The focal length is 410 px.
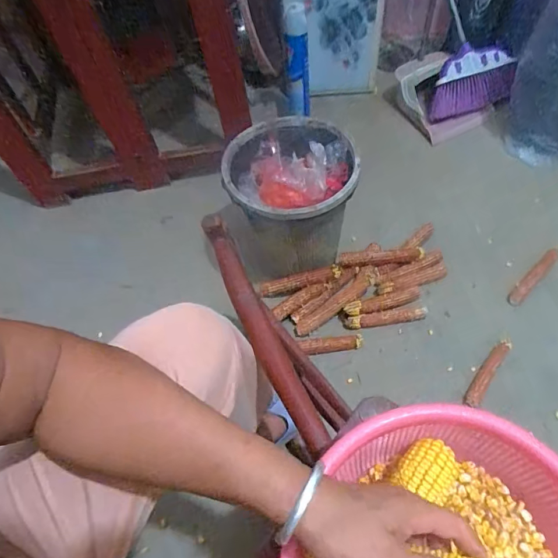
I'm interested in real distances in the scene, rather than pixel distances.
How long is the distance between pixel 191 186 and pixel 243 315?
2.437 feet

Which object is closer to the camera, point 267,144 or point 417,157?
point 267,144

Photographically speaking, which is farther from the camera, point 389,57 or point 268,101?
point 389,57

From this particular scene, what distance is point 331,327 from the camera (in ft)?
3.083

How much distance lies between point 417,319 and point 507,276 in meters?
0.262

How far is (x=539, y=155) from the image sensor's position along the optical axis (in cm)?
118.0

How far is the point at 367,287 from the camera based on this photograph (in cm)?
95.3

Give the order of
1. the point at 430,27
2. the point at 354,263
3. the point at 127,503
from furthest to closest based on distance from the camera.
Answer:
1. the point at 430,27
2. the point at 354,263
3. the point at 127,503

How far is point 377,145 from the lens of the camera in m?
1.294

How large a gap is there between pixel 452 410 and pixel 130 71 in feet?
3.670

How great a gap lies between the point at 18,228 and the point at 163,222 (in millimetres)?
409

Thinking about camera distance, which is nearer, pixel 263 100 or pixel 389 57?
pixel 263 100

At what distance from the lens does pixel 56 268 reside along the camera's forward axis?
1328 mm

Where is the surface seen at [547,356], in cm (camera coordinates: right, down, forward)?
(59.1, 16.9, 85.6)

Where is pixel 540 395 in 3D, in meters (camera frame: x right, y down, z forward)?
(0.549, 0.245, 0.815)

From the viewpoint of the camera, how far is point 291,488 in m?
0.284

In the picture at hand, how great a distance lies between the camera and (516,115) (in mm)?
1165

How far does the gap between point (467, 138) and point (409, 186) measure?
9.17 inches

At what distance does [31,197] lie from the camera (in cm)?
124.7

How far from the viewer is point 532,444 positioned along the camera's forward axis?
35.1cm

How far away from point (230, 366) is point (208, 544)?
1.702ft

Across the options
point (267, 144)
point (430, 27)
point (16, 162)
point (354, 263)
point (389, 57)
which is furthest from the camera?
point (389, 57)

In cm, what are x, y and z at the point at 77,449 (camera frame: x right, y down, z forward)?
(-14.5, 12.4, 31.1)
